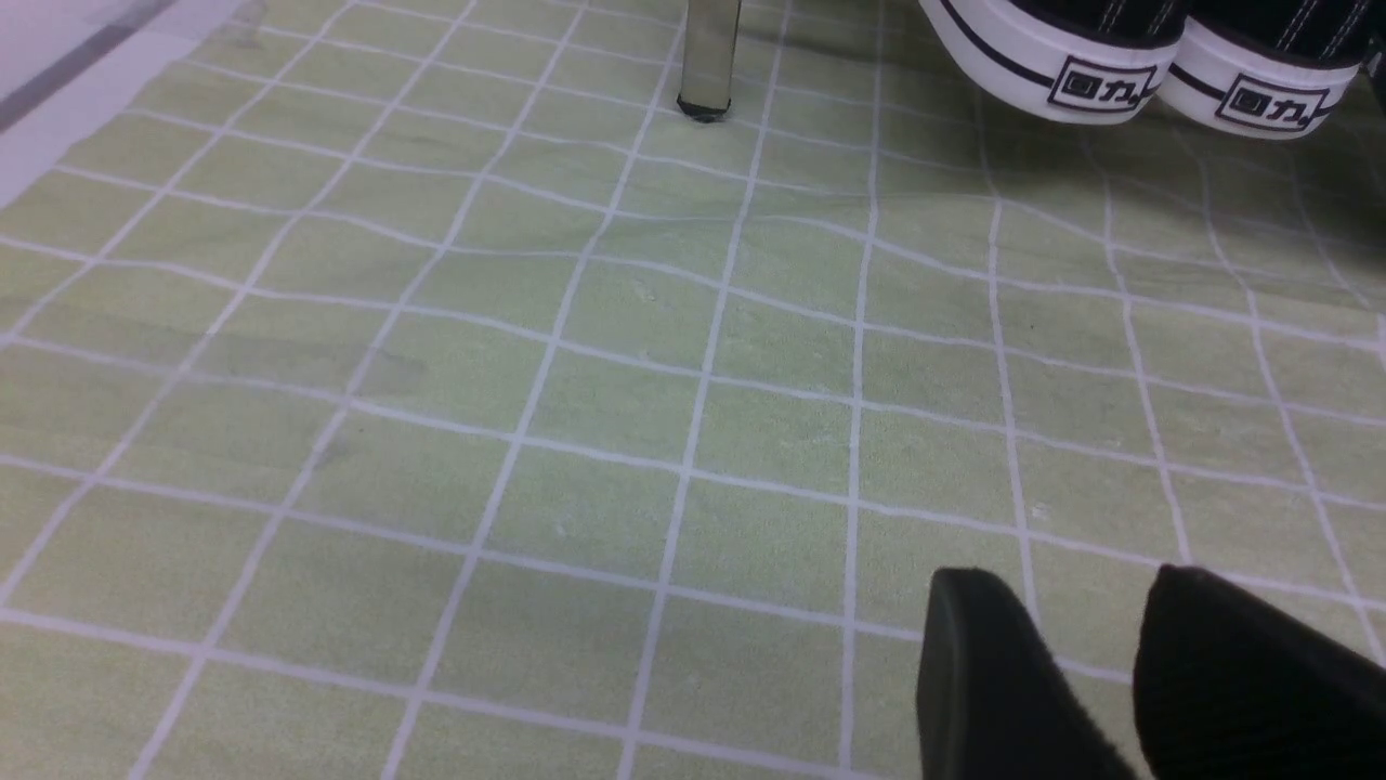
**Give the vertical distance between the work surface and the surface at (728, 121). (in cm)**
0.0 centimeters

